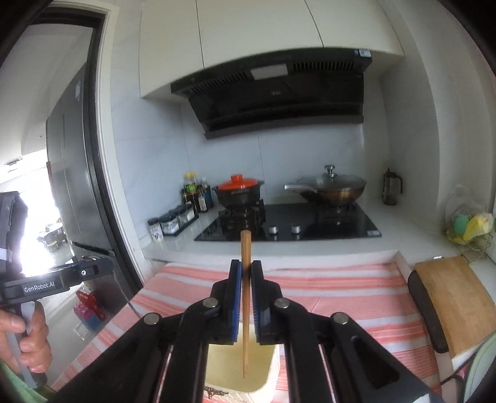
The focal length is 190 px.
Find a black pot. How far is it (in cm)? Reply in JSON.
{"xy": [236, 197], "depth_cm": 83.3}
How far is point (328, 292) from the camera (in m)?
0.460
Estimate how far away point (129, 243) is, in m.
0.718
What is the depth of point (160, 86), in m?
0.690
